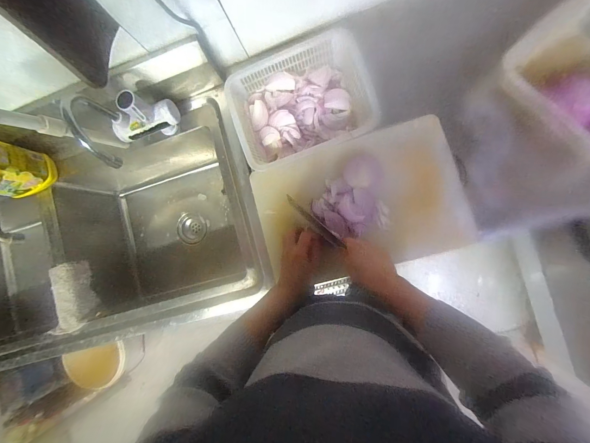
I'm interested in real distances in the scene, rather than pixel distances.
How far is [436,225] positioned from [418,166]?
13.8 centimetres

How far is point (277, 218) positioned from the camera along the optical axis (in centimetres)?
64.1

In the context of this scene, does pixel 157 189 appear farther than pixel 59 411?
No

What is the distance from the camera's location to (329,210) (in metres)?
0.603

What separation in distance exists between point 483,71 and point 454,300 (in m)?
1.020

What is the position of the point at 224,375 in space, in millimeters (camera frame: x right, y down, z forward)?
(-96, 209, 369)

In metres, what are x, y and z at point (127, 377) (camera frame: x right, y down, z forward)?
(-0.844, 0.786, 1.367)

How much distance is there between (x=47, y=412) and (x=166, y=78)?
1.552m

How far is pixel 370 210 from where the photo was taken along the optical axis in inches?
23.17

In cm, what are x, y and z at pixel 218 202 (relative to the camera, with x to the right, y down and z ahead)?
(-26.2, -6.4, 93.3)

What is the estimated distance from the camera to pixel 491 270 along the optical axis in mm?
1224

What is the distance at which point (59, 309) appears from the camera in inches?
27.50

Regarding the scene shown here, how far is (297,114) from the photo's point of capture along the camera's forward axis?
0.626 metres

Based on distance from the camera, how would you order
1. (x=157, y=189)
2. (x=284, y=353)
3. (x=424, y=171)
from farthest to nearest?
(x=157, y=189) > (x=424, y=171) > (x=284, y=353)

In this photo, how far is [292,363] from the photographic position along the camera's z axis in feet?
1.142

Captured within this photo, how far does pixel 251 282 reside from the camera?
0.664 meters

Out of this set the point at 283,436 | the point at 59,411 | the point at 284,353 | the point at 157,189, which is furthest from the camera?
the point at 59,411

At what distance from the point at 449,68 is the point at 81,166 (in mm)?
1062

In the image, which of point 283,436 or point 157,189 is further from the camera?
point 157,189

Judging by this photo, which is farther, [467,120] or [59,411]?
[59,411]

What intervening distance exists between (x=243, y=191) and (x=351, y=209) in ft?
0.895

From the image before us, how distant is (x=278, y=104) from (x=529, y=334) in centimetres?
140.2

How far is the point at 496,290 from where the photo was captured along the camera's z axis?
1225 mm
